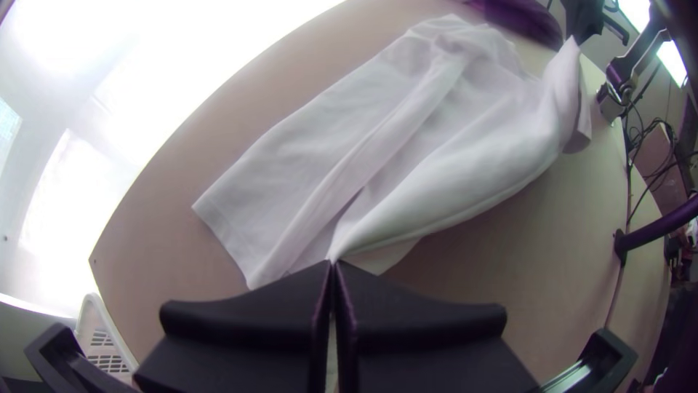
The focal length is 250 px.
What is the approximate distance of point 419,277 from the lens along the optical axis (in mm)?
239

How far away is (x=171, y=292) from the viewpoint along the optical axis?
26.4 centimetres

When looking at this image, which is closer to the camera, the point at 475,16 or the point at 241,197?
the point at 241,197

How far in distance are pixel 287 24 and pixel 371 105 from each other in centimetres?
32.1

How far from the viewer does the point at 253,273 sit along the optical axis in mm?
261

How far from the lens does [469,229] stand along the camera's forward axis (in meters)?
0.248

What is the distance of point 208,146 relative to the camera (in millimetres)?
339

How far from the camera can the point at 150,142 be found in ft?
1.380

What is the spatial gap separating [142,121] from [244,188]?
1.134 feet

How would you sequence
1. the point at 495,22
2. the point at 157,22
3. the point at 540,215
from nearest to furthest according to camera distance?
the point at 540,215 → the point at 157,22 → the point at 495,22

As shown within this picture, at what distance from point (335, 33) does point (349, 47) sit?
63 millimetres

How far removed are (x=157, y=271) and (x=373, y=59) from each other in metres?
0.460

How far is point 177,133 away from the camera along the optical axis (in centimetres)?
36.2

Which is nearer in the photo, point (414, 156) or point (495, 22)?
point (414, 156)

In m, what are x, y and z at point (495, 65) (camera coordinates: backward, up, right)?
(-0.306, 0.225, 0.273)

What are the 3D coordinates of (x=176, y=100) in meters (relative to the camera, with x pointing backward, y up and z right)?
(-0.432, 0.217, -0.333)

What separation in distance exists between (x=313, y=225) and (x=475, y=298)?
192 mm

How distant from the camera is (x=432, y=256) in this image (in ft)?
0.803

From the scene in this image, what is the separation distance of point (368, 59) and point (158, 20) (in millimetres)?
411

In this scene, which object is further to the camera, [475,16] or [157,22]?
[475,16]

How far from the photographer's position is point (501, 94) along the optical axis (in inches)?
11.28

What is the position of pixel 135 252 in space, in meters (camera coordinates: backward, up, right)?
(-0.292, -0.079, -0.299)

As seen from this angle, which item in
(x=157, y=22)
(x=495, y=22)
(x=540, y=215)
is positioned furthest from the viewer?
(x=495, y=22)
